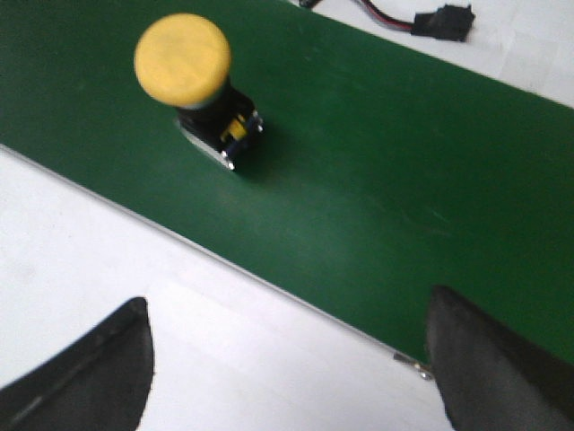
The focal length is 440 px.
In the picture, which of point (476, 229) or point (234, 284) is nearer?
point (476, 229)

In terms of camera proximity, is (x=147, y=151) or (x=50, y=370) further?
(x=147, y=151)

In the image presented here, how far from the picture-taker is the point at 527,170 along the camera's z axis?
22.4 cm

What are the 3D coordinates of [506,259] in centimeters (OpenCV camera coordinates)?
(10.7, 2.6, 21.4)

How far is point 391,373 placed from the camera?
10.68 inches

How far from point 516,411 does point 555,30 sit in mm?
330

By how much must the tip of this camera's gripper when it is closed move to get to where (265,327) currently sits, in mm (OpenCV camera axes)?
(-15, 47, 169)

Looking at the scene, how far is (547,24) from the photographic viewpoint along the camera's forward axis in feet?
1.05

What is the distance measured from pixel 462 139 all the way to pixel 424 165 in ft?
0.08

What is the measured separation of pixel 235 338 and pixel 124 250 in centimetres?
9.9

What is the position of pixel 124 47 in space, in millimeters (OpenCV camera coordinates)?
(-95, -94, 265)

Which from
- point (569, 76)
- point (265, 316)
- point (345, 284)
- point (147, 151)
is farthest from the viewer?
point (569, 76)

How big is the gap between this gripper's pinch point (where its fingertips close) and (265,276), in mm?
108

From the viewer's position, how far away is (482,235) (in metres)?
0.22

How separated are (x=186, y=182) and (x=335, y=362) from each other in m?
0.14

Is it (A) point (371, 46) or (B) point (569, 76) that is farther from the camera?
(B) point (569, 76)

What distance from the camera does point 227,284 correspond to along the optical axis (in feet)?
0.97

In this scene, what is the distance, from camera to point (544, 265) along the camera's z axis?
8.34 inches

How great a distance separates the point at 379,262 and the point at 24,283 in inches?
9.61

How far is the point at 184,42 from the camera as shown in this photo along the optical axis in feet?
0.55

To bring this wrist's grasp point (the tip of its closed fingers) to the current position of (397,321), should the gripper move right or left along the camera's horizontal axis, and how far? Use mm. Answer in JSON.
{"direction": "right", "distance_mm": 51}

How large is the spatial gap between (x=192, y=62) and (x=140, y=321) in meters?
0.10

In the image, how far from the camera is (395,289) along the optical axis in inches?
8.48

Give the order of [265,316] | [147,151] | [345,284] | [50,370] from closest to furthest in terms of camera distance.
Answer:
[50,370] < [345,284] < [147,151] < [265,316]

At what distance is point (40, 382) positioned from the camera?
76 mm

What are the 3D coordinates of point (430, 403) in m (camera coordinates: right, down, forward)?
(0.087, 0.118, 0.265)

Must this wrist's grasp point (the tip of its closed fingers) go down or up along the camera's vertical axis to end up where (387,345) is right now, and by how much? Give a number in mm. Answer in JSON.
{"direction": "down", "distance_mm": 34}
